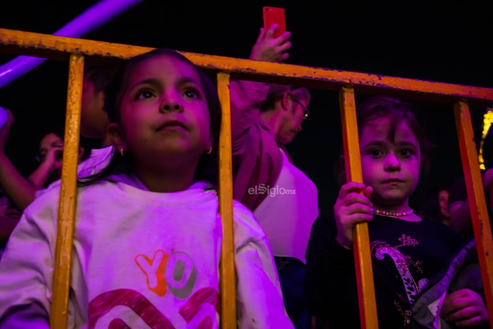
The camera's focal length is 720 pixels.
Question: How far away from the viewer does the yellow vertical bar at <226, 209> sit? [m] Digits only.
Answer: 1.41

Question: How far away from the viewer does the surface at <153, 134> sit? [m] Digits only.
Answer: 1.53

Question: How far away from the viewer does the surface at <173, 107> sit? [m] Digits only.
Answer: 1.53

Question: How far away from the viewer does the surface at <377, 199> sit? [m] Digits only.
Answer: 2.02

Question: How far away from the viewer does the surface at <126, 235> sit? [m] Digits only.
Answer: 1.47

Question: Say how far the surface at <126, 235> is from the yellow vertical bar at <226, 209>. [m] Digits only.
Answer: 0.22

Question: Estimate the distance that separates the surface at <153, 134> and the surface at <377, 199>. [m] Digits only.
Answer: 0.77

